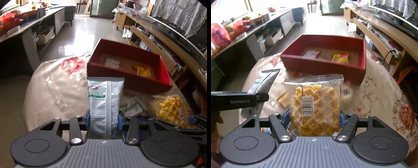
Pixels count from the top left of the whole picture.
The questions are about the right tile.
Comparing the yellow-red packet near (341, 57) and the point at (279, 47), the more distant object is the point at (279, 47).
Comparing the cardboard red box near (324, 64) with the point at (302, 109), the object at greater depth is the cardboard red box near (324, 64).
The camera sees the point at (325, 59) at a depth of 357mm.
Between the point at (324, 25) and the point at (325, 88), the one that lies farther from the camera is the point at (324, 25).
